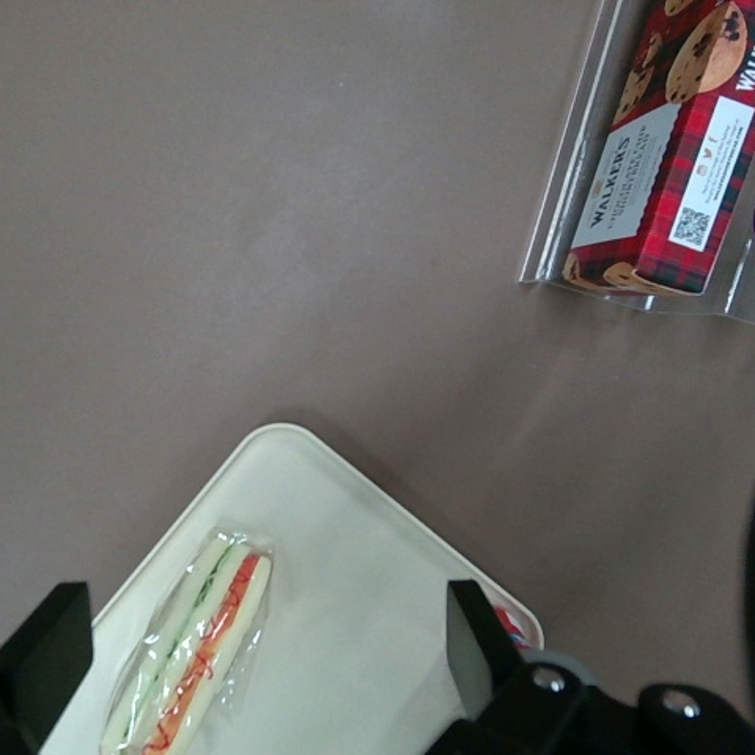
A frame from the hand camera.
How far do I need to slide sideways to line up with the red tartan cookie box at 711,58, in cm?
I'd say 20.0 centimeters right.
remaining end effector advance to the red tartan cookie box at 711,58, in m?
Roughly 0.159 meters ahead of the tips.
